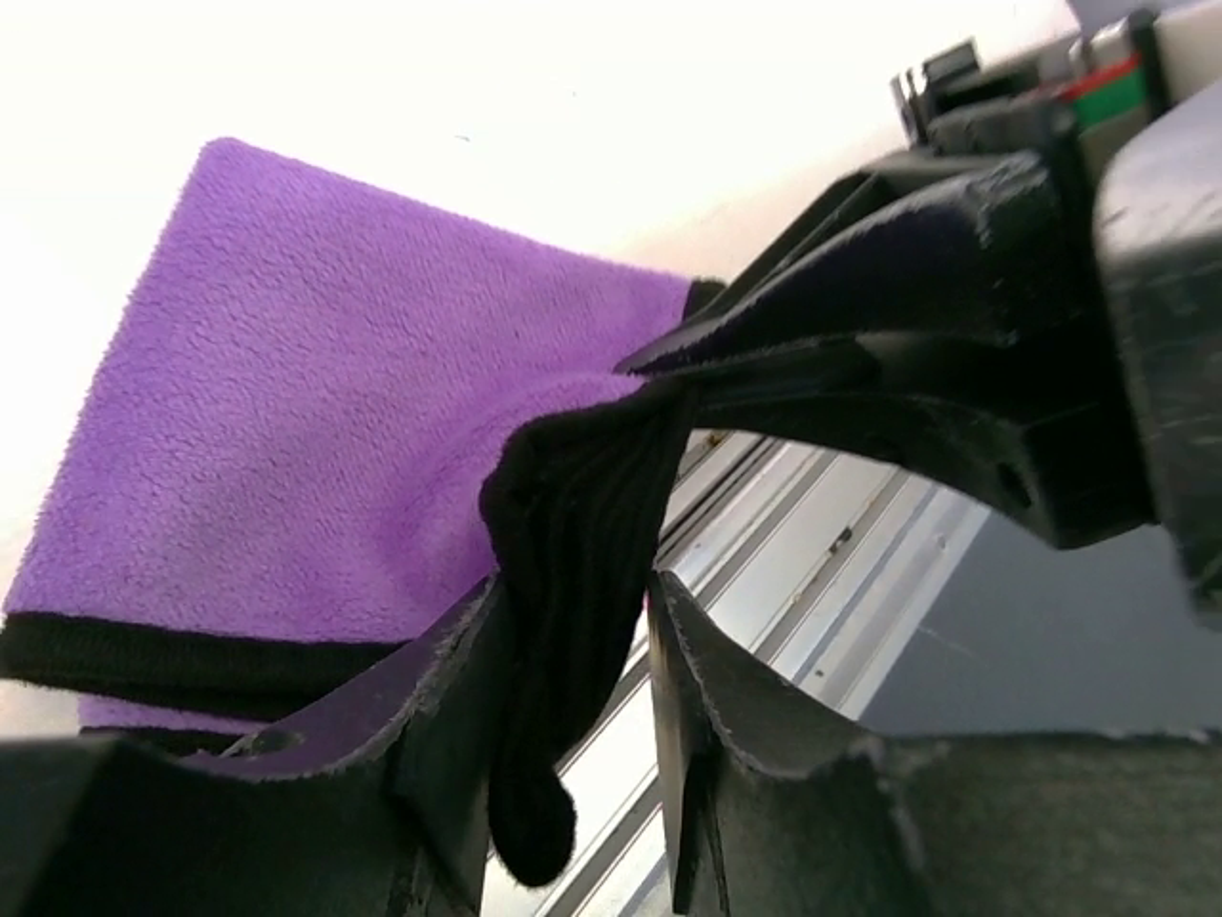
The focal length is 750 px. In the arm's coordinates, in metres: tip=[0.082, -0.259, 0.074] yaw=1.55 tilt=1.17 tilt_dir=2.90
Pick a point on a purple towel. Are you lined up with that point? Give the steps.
Purple towel: at (325, 449)
Spot straight below the gripper: (582, 587)
Gap right in the picture ≈ -0.046 m
Gap up in the picture ≈ 0.034 m
Picture right, in the arm's axes = (cos(yaw), sin(yaw)) = (cos(1.55), sin(1.55)) = (0.021, 1.000)
Picture up, in the arm's axes = (-sin(yaw), cos(yaw)) = (-1.000, 0.021)
Move = gap right · picture right + gap up · picture up = -0.046 · (0.021, 1.000) + 0.034 · (-1.000, 0.021) = (-0.035, -0.045) m
Goal = tip + move = (0.082, -0.259) + (-0.035, -0.045) = (0.047, -0.304) m
Distance to move = √((-0.035)² + (-0.045)²) = 0.057 m
Lined up (within 0.02 m)? 0.057 ≥ 0.02, so no
